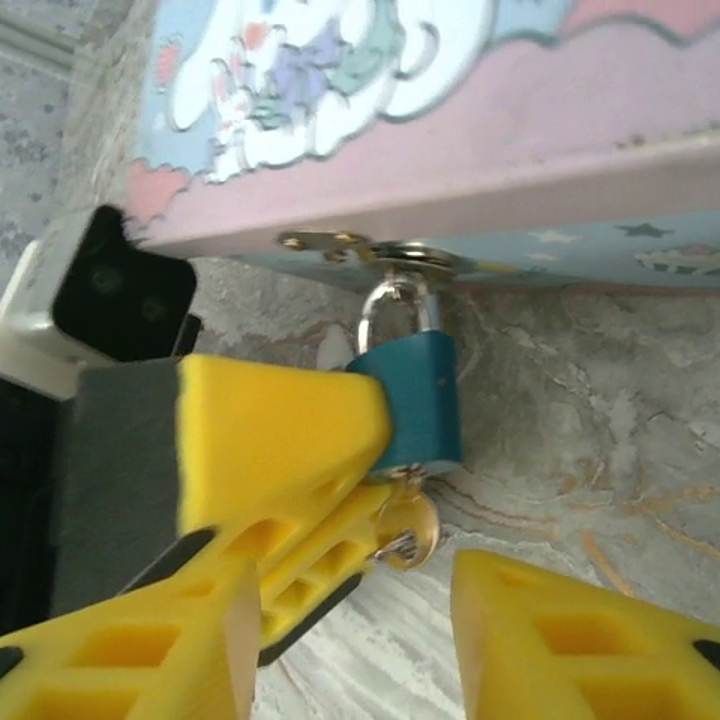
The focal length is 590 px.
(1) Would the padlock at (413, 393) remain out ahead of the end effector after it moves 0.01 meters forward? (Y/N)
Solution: Y.
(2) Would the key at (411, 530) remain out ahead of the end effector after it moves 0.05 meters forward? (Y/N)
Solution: N.
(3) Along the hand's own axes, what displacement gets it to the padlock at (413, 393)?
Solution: 11 millimeters right, 22 millimeters up and 23 millimeters forward.
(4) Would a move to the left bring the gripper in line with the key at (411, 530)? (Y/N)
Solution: N.
